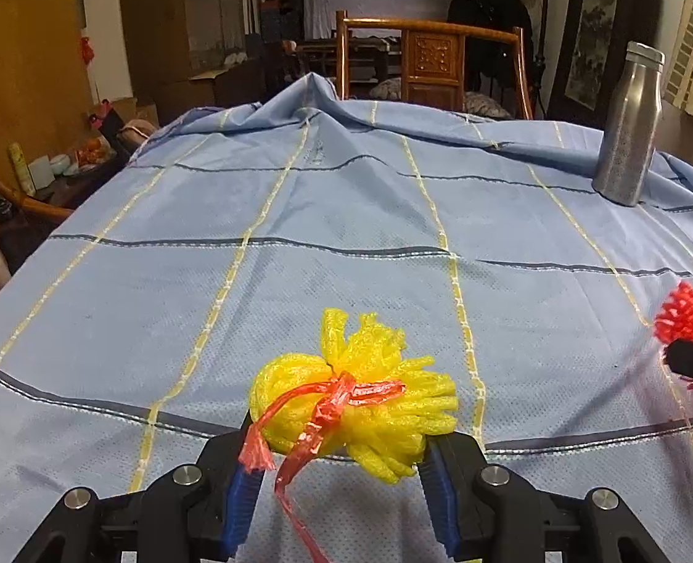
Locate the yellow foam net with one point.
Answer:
(383, 421)

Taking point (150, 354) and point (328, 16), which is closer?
point (150, 354)

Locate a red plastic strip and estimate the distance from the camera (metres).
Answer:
[323, 425], 0.082 metres

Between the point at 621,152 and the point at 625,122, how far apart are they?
0.04 m

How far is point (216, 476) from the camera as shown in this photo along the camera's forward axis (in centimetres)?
7.4

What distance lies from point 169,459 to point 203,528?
0.11m

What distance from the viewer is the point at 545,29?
5.420ft

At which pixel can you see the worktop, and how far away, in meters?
(280, 258), 0.273 meters

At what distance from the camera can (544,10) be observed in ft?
5.22

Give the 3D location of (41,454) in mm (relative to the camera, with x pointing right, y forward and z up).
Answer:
(-166, 139, -90)

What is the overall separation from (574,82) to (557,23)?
17.45 inches

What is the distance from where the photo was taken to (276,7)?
12.929 ft

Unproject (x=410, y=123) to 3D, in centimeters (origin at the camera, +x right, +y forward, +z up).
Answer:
(9.3, 51.8, 23.2)

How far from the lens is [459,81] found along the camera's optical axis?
966 mm

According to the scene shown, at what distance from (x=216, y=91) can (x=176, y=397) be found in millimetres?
2126

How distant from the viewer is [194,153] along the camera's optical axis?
461mm

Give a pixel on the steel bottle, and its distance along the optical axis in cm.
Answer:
(629, 126), 33.2 cm

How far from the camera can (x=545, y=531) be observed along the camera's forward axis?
0.06m

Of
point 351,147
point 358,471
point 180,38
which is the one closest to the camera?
point 358,471

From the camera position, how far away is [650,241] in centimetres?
31.5

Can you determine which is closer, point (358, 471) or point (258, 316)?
point (358, 471)
